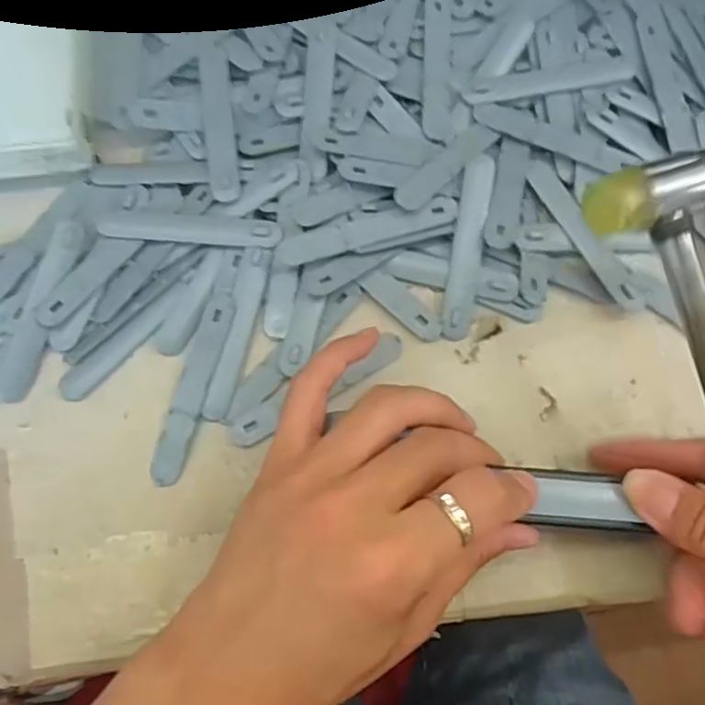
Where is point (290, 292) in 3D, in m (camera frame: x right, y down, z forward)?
(-0.032, -0.031, 0.325)

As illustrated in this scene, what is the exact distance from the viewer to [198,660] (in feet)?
0.72

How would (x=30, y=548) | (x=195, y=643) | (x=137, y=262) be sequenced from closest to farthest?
(x=195, y=643) → (x=30, y=548) → (x=137, y=262)

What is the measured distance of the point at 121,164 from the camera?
1.145 ft

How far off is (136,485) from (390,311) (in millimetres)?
151

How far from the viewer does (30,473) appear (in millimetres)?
303

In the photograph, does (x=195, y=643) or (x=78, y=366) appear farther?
(x=78, y=366)

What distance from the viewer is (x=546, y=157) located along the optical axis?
0.34 meters

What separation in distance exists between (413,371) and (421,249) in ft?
0.22

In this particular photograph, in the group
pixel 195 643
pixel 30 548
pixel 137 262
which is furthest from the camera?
pixel 137 262

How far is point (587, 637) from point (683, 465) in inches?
10.51

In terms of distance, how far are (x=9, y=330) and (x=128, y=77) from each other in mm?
153

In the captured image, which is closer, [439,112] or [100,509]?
[100,509]

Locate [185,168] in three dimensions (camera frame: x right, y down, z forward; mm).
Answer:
(-90, -99, 340)

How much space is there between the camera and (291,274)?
0.33 metres

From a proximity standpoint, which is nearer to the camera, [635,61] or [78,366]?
[78,366]

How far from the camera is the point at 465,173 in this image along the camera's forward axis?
0.33m

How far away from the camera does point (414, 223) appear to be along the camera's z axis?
0.33 metres

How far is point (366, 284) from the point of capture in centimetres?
32.7

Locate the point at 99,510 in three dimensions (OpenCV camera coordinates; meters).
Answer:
(-0.120, 0.075, 0.298)

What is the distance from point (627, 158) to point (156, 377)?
27.1cm

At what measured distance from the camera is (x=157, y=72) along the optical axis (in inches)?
13.79

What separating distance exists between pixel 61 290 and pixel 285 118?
14.9cm
